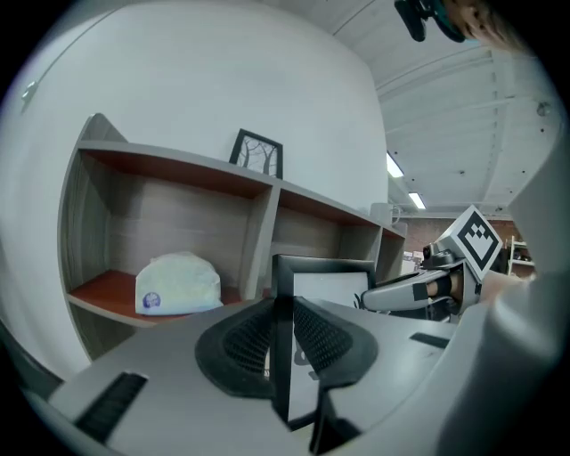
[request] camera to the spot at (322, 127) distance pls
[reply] It's 37.9 centimeters away.
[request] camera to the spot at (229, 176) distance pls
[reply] It's 16.4 centimeters away.
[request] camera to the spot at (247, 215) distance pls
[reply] It's 29.3 centimeters away.
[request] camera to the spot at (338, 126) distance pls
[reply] It's 41.5 centimeters away.
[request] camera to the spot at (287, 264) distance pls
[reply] It's 11.9 centimeters away.
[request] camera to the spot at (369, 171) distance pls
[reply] It's 50.6 centimeters away.
